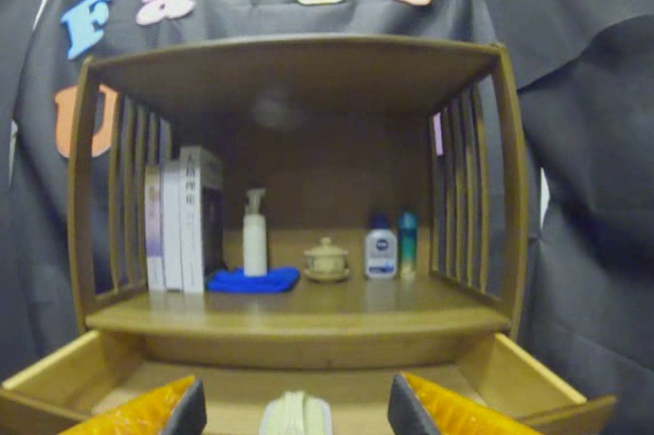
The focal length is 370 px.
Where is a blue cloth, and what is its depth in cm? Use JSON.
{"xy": [229, 281], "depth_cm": 61.7}
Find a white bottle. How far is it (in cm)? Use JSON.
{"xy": [254, 223], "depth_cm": 70.9}
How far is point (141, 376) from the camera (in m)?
0.470
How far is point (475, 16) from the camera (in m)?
1.030
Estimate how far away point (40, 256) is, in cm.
108.5
